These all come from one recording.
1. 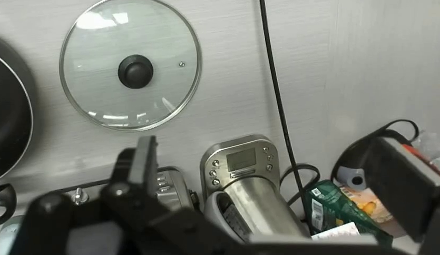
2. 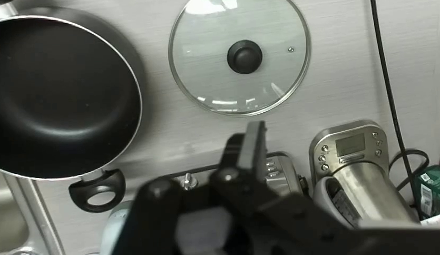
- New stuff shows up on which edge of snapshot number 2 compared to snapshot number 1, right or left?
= left
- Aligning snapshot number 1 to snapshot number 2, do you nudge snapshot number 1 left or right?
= right
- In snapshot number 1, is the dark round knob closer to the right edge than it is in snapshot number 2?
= no
